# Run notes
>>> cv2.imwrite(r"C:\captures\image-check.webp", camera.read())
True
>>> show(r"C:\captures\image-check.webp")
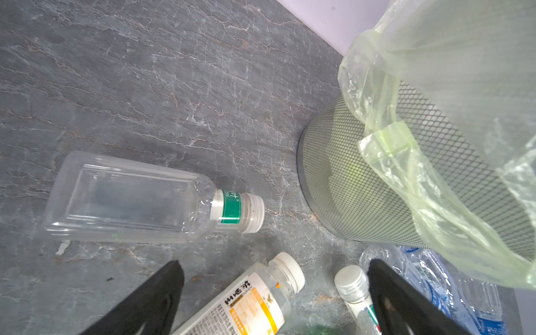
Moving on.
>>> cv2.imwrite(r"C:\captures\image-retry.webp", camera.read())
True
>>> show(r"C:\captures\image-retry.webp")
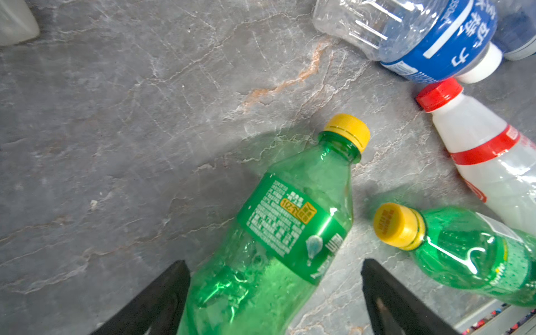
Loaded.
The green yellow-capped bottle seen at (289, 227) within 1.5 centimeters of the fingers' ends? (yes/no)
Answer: no
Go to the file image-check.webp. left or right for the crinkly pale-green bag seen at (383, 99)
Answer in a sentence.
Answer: Pretty sure it's right.
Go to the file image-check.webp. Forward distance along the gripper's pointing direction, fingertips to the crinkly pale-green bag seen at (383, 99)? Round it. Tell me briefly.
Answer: Close to 9 centimeters.
